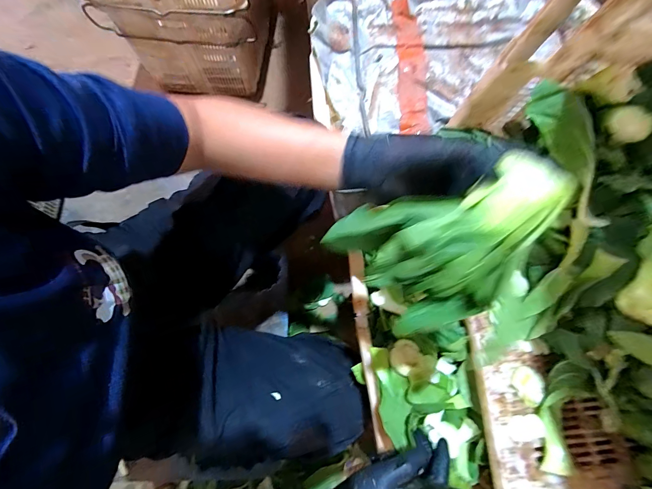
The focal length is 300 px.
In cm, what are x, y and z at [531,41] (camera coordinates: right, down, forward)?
(25.4, -25.1, 37.2)

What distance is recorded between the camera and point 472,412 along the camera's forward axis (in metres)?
0.469

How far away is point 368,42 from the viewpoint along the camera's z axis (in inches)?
27.09

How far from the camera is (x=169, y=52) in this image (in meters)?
1.068

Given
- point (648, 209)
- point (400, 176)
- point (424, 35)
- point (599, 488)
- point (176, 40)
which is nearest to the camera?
point (400, 176)

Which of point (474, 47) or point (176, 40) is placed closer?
point (474, 47)

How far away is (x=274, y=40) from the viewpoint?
4.442 ft

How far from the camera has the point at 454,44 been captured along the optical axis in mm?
689

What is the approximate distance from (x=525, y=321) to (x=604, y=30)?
0.381 meters

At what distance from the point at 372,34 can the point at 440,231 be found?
0.662 m

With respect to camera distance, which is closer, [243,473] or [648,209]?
[648,209]

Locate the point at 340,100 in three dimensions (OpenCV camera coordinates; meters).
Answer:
(0.031, -0.316, 0.657)

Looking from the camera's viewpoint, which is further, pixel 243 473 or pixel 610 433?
pixel 243 473

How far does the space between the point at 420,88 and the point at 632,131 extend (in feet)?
1.241

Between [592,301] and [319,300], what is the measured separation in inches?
27.53

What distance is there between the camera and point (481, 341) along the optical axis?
0.450 m

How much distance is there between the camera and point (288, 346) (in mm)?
542

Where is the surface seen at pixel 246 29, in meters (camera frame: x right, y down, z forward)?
(-0.250, -0.680, 0.947)

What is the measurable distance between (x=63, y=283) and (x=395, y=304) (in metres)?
0.434

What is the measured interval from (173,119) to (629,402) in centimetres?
66.1

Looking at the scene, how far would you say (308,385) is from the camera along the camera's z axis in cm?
50.4

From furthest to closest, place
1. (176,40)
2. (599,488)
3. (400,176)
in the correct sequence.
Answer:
(176,40)
(599,488)
(400,176)

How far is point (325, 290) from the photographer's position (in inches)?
38.83
